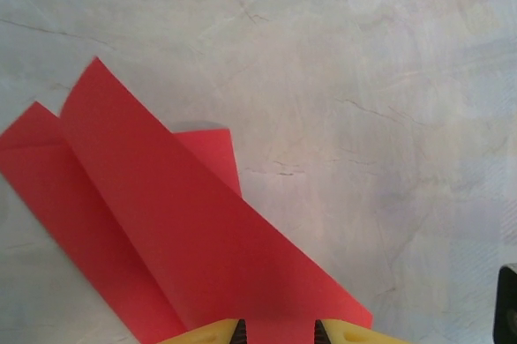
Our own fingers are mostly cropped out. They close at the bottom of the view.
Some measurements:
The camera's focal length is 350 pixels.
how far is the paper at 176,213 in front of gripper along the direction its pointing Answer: Roughly 3.1 centimeters ahead of the tips.
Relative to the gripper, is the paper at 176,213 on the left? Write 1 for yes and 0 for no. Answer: 1
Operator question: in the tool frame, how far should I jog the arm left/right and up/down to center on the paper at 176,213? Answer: Go 3.3 centimeters to the left and 2.1 centimeters up.
